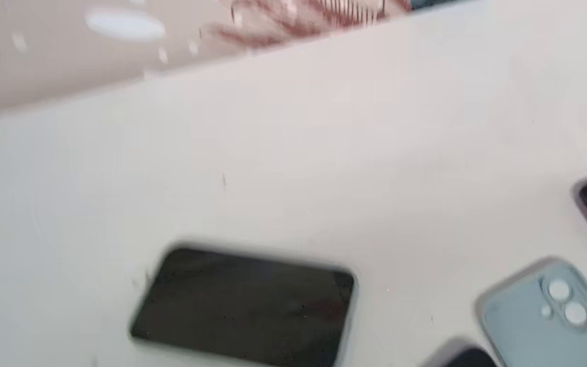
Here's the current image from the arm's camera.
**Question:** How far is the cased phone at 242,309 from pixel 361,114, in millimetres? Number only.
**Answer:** 188

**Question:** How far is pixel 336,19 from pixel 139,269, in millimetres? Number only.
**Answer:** 295

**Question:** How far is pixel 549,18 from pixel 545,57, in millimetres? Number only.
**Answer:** 55

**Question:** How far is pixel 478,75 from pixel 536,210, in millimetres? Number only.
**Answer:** 143

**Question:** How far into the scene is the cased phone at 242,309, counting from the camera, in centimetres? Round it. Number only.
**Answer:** 34

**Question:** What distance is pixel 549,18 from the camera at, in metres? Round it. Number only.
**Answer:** 0.43

